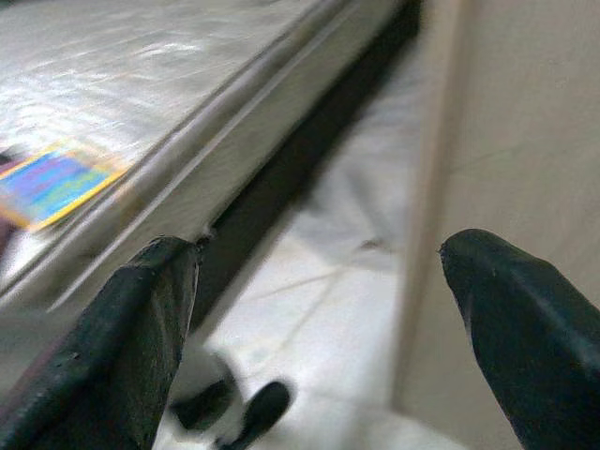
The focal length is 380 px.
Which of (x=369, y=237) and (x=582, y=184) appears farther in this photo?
(x=369, y=237)

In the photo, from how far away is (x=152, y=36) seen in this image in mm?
939

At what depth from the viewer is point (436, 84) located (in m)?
0.187

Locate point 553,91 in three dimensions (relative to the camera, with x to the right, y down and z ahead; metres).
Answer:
(0.105, -0.053, 0.160)

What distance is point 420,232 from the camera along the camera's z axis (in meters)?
0.277

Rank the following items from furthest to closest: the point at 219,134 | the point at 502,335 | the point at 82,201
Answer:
the point at 219,134
the point at 82,201
the point at 502,335

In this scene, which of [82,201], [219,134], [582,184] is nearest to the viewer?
[582,184]

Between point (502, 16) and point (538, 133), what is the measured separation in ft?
0.185

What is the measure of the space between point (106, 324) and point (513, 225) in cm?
22.4

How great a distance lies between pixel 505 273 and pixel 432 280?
253mm

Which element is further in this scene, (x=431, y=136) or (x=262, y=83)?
(x=262, y=83)

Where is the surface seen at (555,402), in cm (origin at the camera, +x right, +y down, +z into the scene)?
(4.2, 3.0, 6.3)

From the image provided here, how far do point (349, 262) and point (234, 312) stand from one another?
28.4 centimetres

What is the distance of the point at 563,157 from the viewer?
0.587 feet

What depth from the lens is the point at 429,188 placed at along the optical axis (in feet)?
0.786

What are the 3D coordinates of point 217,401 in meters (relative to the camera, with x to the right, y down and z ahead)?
(-0.094, 0.206, 0.435)

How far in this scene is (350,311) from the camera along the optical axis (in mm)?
816

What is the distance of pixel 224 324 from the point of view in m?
0.849

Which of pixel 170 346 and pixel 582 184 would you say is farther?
pixel 582 184

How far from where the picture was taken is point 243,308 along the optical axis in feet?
2.842

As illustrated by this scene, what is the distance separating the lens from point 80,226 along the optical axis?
23.42 inches

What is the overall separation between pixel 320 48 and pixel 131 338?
971mm

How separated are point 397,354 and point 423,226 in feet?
0.894
